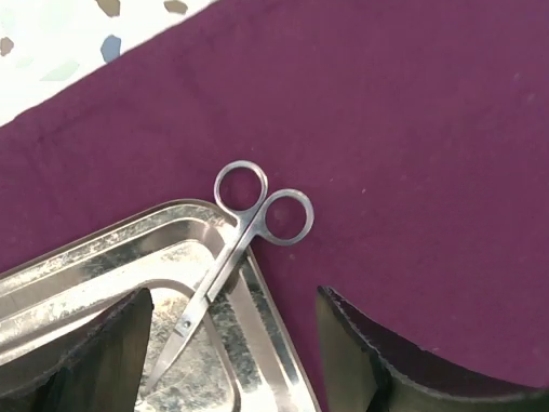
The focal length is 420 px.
What depth does the camera see the point at <124, 286> at? In mm, please.
=> about 224 mm
How far does the point at <505, 239> sit from the point at <124, 286>? In mm, please.
=> about 206 mm
How far is the point at <375, 406> from the point at <385, 178>? In mm, please.
=> about 164 mm
Which sits closer to the camera, the point at <385, 178> or the point at <375, 406>, in this frame?
=> the point at <375, 406>
